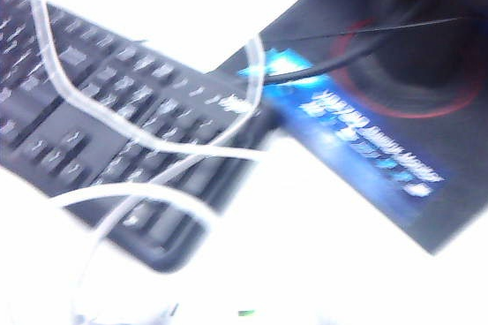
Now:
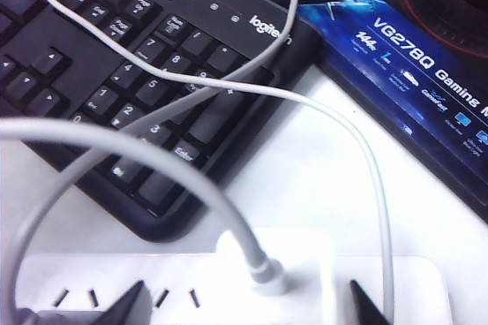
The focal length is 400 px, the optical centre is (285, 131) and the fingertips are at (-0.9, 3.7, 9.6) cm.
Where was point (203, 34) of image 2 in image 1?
[192, 111]
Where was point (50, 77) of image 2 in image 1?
[76, 151]
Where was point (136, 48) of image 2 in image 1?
[143, 124]
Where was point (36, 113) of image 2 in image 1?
[66, 180]
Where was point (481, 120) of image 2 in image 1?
[404, 163]
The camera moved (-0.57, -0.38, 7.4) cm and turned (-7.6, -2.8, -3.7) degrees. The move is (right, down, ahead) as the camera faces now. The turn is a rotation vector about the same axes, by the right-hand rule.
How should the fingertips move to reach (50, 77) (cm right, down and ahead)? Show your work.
Same point in image 1: (76, 151)
Lens distortion: small
Without the rotation = (76, 151) rotated by (7.6, 2.8, 3.7) degrees = (100, 85)
Shift in x = 100 - 50 = 50 px
Pixels from centre = 100 - 285 = -185 px
Depth = (focal length * move right - pixels from centre * move ahead) / shift = (400 * (-0.57) - (-185) * 7.4) / 50 = (-228 - (-1369)) / 50 = 1141 / 50 = 22.8 cm
Right of the camera = (x - centre x) * depth / focal length = (50 - 285) * 22.8 / 400 = -13.4 cm
Down from the camera = (y - centre y) * depth / focal length = (77 - 131) * 22.8 / 400 = -3.1 cm
From the fingertips = (right, down, depth) - fingertips = (-13.4, -3.1, 22.8) - (-0.9, 3.7, 9.6) = (-12.5, -6.8, 13.2) cm
Would the fingertips close on that exact spot? no
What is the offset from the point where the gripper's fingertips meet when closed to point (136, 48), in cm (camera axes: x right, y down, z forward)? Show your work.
Same point in image 1: (143, 124)
Lens distortion: small
Without the rotation = (143, 124) rotated by (7.6, 2.8, 3.7) degrees = (165, 63)
Shift in x = 165 - 136 = 29 px
Pixels from centre = 165 - 285 = -120 px
Depth = (focal length * move right - pixels from centre * move ahead) / shift = (400 * (-0.57) - (-120) * 7.4) / 29 = (-228 - (-888)) / 29 = 660 / 29 = 22.8 cm
Right of the camera = (x - centre x) * depth / focal length = (136 - 285) * 22.8 / 400 = -8.5 cm
Down from the camera = (y - centre y) * depth / focal length = (48 - 131) * 22.8 / 400 = -4.7 cm
From the fingertips = (right, down, depth) - fingertips = (-8.5, -4.7, 22.8) - (-0.9, 3.7, 9.6) = (-7.6, -8.4, 13.2) cm
Would the fingertips close on that exact spot? no
